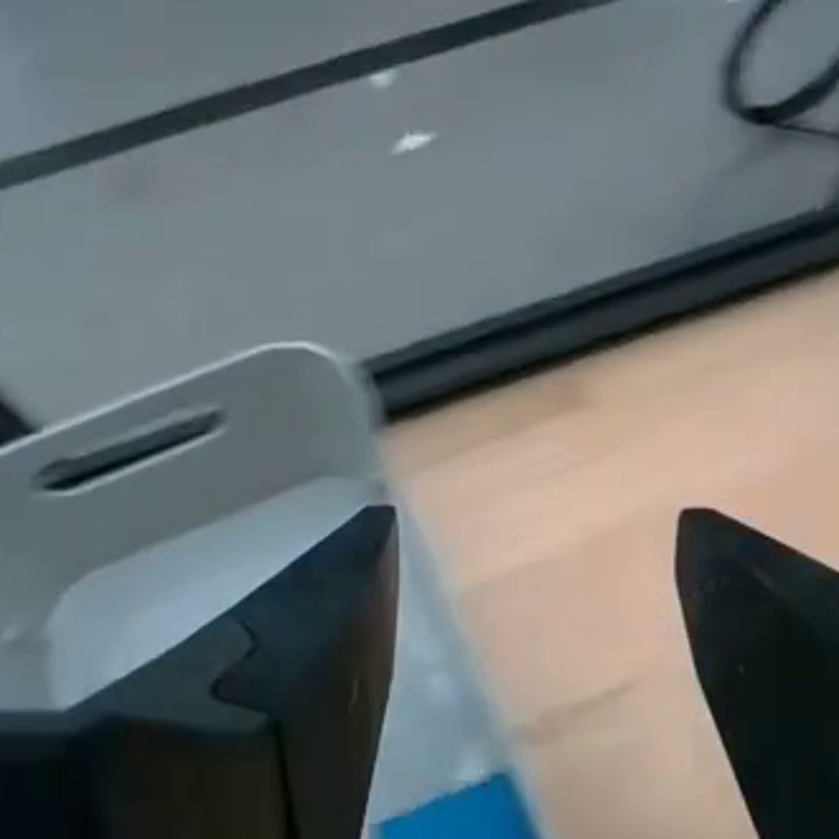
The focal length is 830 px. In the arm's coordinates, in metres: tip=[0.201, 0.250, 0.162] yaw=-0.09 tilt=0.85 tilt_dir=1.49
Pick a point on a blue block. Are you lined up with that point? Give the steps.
Blue block: pixel (469, 825)
Spot straight below the gripper: (500, 732)
Error right in the picture ≈ -0.010 m
Error up in the picture ≈ -0.027 m
Picture right, in the arm's axes = (cos(yaw), sin(yaw)) = (cos(-0.09), sin(-0.09)) = (0.996, -0.090)
Picture up, in the arm's axes = (-sin(yaw), cos(yaw)) = (0.090, 0.996)
Move = error right × picture right + error up × picture up = -0.010 × (0.996, -0.090) + (-0.027) × (0.090, 0.996) = (-0.012, -0.026) m
Goal = tip + move = (0.201, 0.250) + (-0.012, -0.026) = (0.189, 0.224) m
Distance to move = √((-0.012)² + (-0.026)²) = 0.029 m
Lined up (within 0.02 m)? 0.029 ≥ 0.02, so no
